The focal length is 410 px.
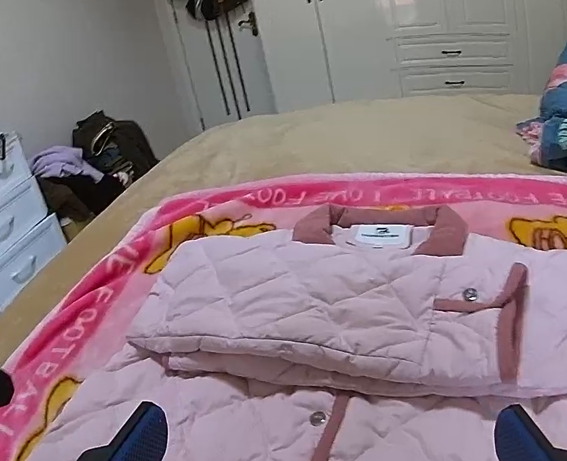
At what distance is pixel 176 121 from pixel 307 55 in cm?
142.8

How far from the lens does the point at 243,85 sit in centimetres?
318.6

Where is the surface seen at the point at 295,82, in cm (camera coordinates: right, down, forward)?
(6.0, -100.3, 261.6)

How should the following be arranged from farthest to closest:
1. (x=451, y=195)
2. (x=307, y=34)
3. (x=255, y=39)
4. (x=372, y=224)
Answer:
(x=255, y=39), (x=307, y=34), (x=451, y=195), (x=372, y=224)

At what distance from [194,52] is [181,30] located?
9.73 inches

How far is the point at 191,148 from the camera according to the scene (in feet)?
4.918

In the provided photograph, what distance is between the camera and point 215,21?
2963 millimetres

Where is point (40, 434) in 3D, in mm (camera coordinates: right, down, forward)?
(-307, 229, 382)

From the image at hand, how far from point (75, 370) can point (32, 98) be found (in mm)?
2085

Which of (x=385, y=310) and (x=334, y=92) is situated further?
(x=334, y=92)

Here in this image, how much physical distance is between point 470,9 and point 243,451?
268.1 centimetres

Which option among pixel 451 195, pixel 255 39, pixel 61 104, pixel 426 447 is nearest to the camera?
pixel 426 447

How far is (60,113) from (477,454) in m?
2.588

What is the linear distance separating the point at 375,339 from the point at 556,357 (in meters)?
0.164

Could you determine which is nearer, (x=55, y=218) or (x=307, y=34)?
(x=55, y=218)

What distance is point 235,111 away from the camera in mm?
3341

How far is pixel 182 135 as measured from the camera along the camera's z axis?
3495 millimetres

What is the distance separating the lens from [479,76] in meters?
2.285

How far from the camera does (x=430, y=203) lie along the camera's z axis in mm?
656

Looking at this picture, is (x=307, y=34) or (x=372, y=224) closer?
(x=372, y=224)

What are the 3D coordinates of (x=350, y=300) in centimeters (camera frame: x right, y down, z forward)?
(6.2, 6.5, 37.3)

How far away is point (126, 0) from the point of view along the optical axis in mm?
2663

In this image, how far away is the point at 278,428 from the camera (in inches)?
12.22
